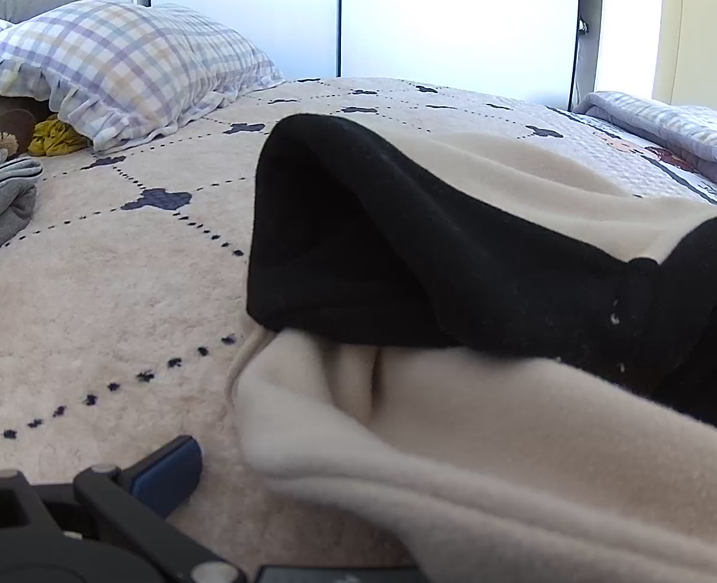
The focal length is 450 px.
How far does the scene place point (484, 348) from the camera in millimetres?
84

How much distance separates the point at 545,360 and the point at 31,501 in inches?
4.23

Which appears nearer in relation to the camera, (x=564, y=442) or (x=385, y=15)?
(x=564, y=442)

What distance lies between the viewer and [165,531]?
0.07m

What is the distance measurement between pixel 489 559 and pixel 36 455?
0.511 ft

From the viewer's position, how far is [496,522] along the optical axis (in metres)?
0.06

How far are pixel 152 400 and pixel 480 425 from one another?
0.13m

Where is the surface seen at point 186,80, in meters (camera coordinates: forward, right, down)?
(0.625, -0.268, -0.340)

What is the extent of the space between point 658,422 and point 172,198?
14.47 inches

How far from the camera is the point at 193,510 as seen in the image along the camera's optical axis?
113 millimetres

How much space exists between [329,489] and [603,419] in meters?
0.05

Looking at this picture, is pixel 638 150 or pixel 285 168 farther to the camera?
pixel 638 150

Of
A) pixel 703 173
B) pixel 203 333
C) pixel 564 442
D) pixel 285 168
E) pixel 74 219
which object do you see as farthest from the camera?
pixel 703 173

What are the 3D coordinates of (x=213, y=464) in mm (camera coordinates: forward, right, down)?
(130, -46, 54)

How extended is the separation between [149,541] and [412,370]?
6.0 cm

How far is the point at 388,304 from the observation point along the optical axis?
9.3 centimetres

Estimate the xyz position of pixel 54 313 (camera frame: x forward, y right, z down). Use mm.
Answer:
(202, -162, 8)

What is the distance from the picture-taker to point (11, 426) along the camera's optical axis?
0.447 ft

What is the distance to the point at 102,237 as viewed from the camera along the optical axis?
281 mm

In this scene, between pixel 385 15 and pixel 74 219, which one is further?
pixel 385 15

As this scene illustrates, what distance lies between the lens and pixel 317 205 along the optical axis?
109 mm

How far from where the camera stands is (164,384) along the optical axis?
162 mm

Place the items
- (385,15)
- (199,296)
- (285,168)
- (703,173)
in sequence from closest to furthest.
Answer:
(285,168)
(199,296)
(703,173)
(385,15)
